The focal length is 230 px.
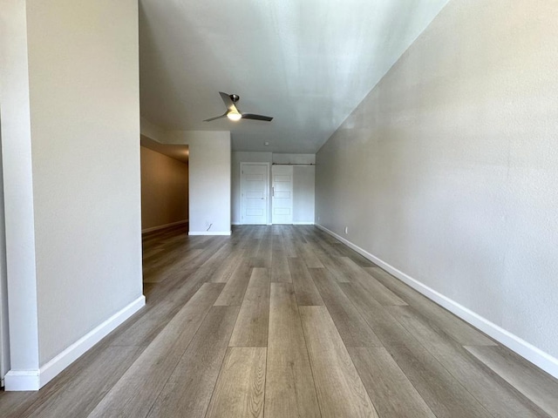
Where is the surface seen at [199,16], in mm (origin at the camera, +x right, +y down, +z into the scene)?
(-674, -1624, 1923)

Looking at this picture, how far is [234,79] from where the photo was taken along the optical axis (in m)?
2.84

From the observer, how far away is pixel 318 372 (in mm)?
1014

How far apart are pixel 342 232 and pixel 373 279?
79.6 inches

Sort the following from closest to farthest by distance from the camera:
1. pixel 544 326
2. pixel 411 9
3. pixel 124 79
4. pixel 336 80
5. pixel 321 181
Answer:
1. pixel 544 326
2. pixel 124 79
3. pixel 411 9
4. pixel 336 80
5. pixel 321 181

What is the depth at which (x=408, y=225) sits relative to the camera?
2076 mm

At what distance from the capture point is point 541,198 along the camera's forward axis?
107cm

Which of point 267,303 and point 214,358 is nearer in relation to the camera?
point 214,358

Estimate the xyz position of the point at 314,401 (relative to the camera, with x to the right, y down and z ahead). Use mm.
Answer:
(134, 730, 861)

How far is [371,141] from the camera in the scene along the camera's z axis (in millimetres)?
2912

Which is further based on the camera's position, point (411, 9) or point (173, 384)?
point (411, 9)

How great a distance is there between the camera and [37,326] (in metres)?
0.92

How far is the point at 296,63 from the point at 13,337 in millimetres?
2927

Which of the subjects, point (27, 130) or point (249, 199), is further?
point (249, 199)

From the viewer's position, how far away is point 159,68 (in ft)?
8.64

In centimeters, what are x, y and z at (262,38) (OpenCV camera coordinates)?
(-15, -161, 215)

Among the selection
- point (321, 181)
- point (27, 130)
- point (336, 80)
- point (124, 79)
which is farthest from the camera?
point (321, 181)

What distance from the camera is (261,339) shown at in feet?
4.12

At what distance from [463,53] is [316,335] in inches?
80.5

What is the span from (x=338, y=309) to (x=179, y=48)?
2.83 meters

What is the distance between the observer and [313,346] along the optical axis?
1.20 meters

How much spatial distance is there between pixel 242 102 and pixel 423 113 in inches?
97.9

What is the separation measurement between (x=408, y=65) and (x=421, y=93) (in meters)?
0.42
